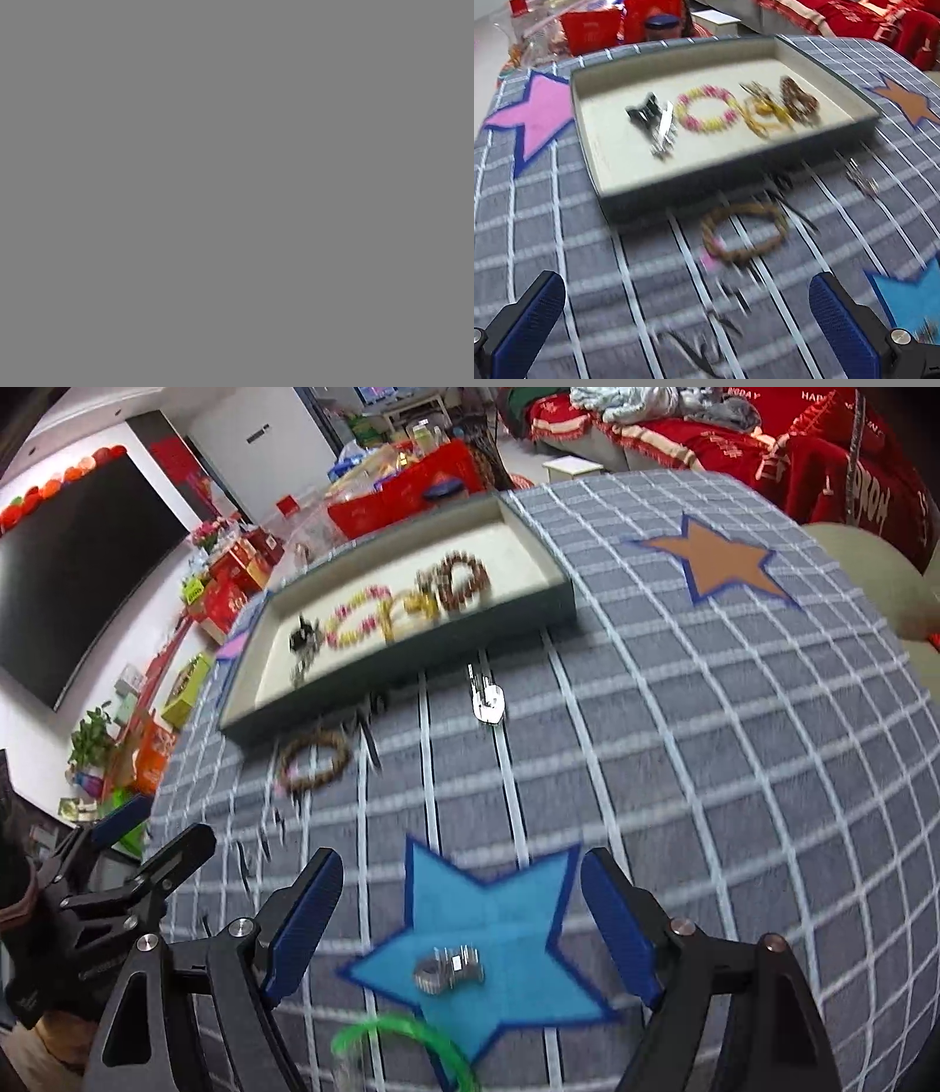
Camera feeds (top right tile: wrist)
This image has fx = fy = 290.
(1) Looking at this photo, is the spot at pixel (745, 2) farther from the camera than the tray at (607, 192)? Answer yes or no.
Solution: Yes.
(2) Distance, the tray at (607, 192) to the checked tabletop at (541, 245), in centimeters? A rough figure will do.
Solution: 7 centimeters.
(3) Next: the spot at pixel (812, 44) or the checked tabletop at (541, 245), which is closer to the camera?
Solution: The checked tabletop at (541, 245).
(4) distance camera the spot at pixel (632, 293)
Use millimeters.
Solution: 175 millimeters.
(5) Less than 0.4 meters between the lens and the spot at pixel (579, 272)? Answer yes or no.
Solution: Yes.
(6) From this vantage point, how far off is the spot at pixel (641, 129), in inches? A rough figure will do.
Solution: 11 inches.
